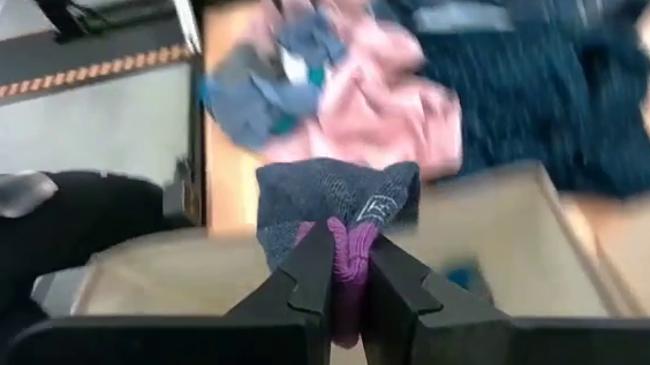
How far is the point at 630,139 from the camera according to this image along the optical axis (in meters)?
0.424

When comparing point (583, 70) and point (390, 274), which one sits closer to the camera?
point (390, 274)

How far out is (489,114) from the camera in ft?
1.394

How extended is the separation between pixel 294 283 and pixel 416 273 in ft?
0.077

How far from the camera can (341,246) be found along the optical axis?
0.289 feet

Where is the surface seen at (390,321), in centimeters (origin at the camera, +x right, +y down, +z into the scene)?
(1.3, 2.7, 7.5)

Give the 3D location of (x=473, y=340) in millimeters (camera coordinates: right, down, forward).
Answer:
(18, 19, 46)

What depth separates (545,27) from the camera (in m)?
0.438

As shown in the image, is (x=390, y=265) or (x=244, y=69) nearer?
(x=390, y=265)

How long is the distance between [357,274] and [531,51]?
0.434 meters

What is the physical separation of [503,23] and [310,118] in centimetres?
25.6

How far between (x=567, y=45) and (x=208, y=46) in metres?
0.534

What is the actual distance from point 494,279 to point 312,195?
11.83 inches

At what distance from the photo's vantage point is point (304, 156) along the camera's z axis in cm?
48.9

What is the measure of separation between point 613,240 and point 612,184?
0.194ft

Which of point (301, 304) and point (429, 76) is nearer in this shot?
point (301, 304)

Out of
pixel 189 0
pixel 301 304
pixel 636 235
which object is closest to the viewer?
pixel 301 304

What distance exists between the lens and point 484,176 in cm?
41.9

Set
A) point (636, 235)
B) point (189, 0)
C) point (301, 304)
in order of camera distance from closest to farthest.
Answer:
point (301, 304) → point (636, 235) → point (189, 0)

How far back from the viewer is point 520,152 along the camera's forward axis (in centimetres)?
41.3

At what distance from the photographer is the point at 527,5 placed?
46.9cm

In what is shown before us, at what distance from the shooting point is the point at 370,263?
8.3 centimetres

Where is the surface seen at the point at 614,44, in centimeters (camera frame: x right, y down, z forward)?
(32.0, -15.3, 42.1)
